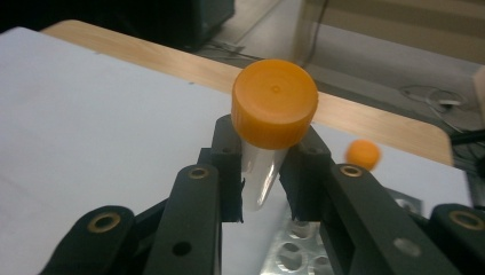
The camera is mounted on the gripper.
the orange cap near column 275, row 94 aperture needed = 2.2 centimeters
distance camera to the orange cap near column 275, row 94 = 6.5 centimeters
